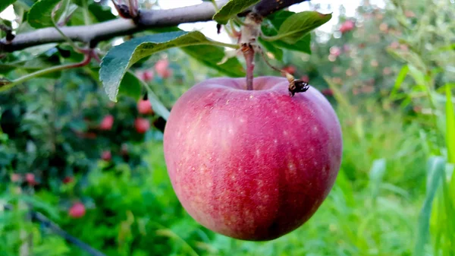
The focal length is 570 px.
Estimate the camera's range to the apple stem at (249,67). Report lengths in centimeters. 27.3 cm.
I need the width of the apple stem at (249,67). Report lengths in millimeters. 3 mm.
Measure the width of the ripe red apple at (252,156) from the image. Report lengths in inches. 3.2 in.
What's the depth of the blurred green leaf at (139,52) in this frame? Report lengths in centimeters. 23.7 cm.
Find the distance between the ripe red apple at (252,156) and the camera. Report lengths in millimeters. 251 mm.
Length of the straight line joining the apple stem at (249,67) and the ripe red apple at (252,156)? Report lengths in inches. 1.8 in.
